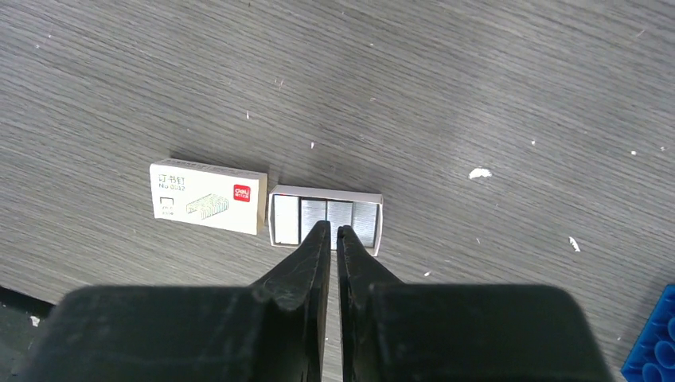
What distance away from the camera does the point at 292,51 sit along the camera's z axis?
0.16 meters

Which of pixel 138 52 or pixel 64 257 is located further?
pixel 64 257

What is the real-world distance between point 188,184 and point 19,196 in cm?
11.9

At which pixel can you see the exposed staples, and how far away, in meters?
[360,218], 0.172 meters

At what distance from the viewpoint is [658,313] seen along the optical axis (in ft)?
0.60

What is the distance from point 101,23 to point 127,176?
0.250 feet

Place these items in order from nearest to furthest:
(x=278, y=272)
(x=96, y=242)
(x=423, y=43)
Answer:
(x=278, y=272)
(x=423, y=43)
(x=96, y=242)

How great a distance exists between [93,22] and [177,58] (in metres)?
0.04

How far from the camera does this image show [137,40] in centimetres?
16.1

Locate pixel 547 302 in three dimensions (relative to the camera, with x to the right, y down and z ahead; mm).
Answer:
(20, 11, 33)

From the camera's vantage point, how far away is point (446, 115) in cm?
16.0

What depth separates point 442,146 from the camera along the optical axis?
0.17 m

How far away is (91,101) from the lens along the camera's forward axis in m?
0.17

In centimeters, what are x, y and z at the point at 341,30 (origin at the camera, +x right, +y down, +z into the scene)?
(0.1, -7.1, 15.1)

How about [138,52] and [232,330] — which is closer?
[232,330]

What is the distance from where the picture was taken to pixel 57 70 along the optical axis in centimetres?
17.0

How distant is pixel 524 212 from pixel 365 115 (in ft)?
0.31

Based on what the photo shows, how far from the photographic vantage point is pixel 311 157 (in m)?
0.17
